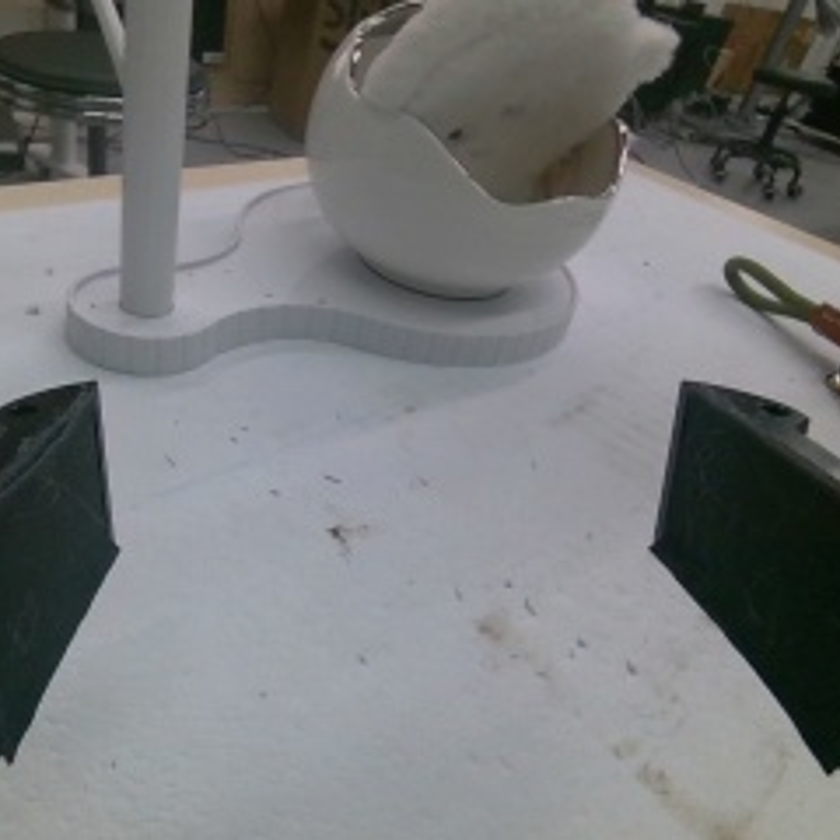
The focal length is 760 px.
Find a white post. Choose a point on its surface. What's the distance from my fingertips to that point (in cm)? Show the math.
Where the fingertips would meet: at (383, 470), depth ≈ 11.4 cm
White post: at (155, 68), depth ≈ 23.7 cm
Forward = object depth - fingertip depth = 23.7 - 11.4 = 12.3 cm
Right of the fingertips ≈ -6.1 cm
Down from the fingertips ≈ -11.8 cm
Straight-line distance = √(forward² + right² + down²) = √(12.3² + (-6.1)² + (-11.8)²) = 18.1 cm
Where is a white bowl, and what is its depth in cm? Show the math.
Location: (456, 243)
Edge pixels: (319, 92), (579, 244)
Span in the image = √((579 - 319)² + (244 - 92)²) = 301 px
Physical span ≈ 12.3 cm
Distance from the camera = focal length · physical span / span in the image = 760 · 12.3 / 301 = 31.1 cm
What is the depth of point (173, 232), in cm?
27.4
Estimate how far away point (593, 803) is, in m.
0.173
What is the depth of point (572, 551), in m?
0.241
